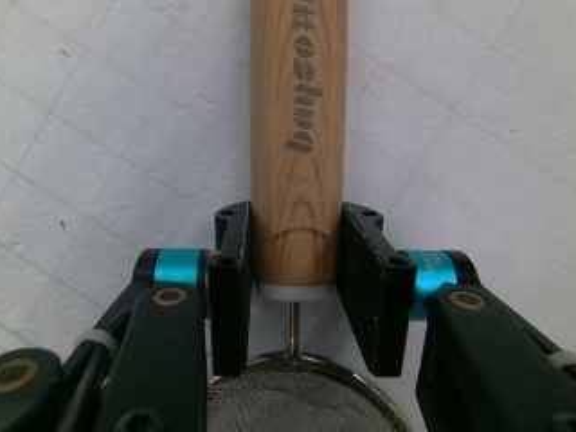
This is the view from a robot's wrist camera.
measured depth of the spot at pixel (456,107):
0.113 meters
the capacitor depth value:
Not in this picture
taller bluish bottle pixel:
Not in the image
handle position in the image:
(299,126)
